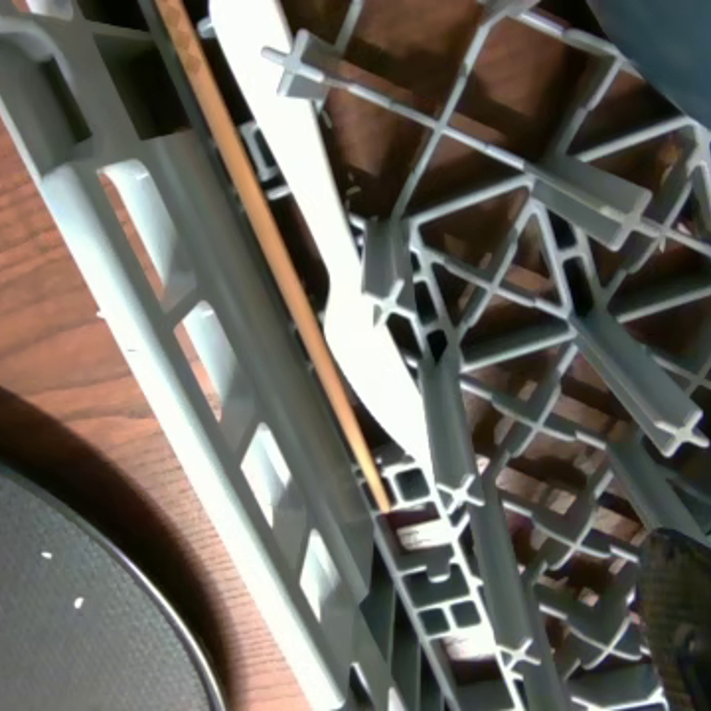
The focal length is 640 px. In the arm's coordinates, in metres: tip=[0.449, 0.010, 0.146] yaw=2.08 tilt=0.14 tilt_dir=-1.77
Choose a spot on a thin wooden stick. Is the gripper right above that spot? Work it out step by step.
Thin wooden stick: at (184, 36)
Spot straight below the gripper: (353, 333)
Error right in the image ≈ -0.054 m
Error up in the image ≈ 0.091 m
Image right, in the arm's axes = (cos(yaw), sin(yaw)) = (cos(2.08), sin(2.08)) = (-0.487, 0.873)
Image up, in the arm's axes = (-sin(yaw), cos(yaw)) = (-0.873, -0.487)
Move = error right × image right + error up × image up = -0.054 × (-0.487, 0.873) + 0.091 × (-0.873, -0.487) = (-0.053, -0.091) m
Goal = tip + move = (0.449, 0.010) + (-0.053, -0.091) = (0.396, -0.081) m
Length of the move = √((-0.053)² + (-0.091)²) = 0.105 m
Lined up (within 0.02 m)? 0.105 ≥ 0.02, so no
